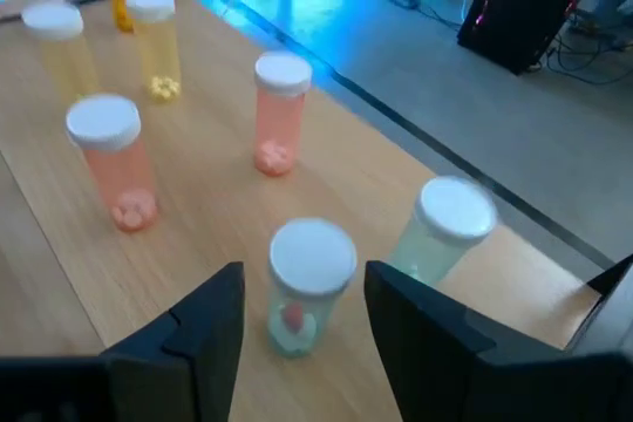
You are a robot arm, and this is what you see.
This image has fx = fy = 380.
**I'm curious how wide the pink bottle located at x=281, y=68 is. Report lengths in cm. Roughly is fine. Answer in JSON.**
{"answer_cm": 2}

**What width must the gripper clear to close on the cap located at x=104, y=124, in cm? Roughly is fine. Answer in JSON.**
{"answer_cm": 3}

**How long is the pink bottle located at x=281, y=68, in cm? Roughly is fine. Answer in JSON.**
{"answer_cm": 6}

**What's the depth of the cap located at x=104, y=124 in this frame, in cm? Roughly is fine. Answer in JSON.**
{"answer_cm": 14}

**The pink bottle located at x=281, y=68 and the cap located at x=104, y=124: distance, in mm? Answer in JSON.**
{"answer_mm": 81}

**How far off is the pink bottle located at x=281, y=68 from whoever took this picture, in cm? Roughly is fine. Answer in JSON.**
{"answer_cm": 17}

